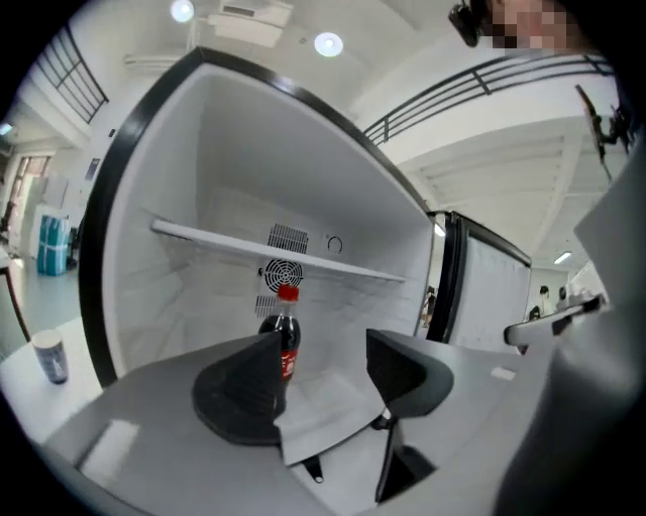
viewer distance to the bottle located at (x=286, y=339) (centimeters) ... 17.5
distance the bottle located at (x=286, y=339) to the spot at (x=395, y=129) (centimeters) ... 272.7
camera range to the spot at (x=230, y=333) (centimeters) ... 25.8
nearer item, the spot at (x=211, y=140) vs the spot at (x=314, y=170) ... spot at (x=211, y=140)
sensor-to-spot at (x=224, y=213) distance (centimeters) ... 24.0
